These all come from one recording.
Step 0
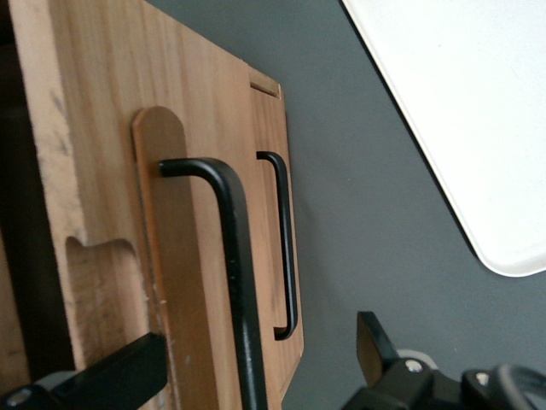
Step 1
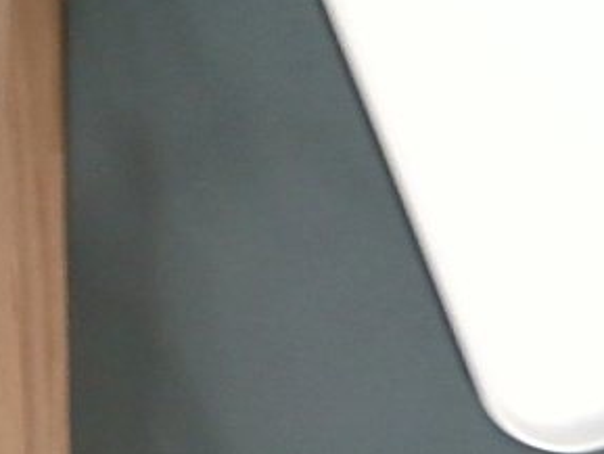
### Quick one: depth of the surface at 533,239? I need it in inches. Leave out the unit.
14.2

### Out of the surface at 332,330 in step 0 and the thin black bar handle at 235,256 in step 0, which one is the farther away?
surface at 332,330 in step 0

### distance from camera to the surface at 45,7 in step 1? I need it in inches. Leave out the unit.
14.5

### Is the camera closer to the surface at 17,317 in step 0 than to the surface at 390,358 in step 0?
No.

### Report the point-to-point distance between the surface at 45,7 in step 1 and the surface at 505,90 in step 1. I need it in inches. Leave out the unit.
8.2

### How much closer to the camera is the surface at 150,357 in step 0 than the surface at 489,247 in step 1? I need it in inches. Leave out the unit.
9.4

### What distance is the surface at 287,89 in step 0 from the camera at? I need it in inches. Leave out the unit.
15.3

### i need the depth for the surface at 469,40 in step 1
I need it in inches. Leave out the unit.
14.0

